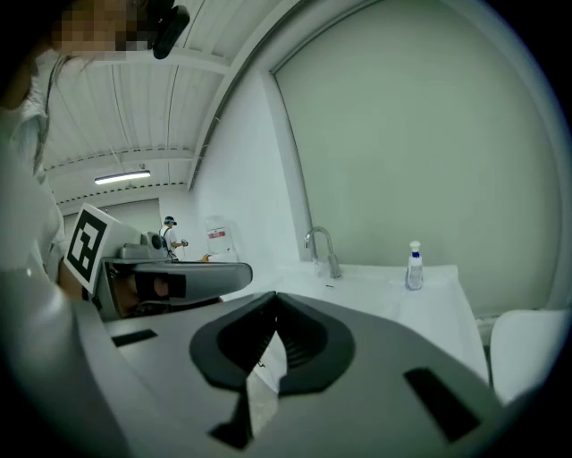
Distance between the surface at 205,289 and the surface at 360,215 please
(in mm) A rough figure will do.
~756mm
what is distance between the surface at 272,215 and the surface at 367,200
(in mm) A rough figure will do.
~626mm
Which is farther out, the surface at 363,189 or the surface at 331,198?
the surface at 331,198
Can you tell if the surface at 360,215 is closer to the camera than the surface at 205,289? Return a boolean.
false
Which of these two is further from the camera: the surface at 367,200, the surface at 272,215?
the surface at 272,215
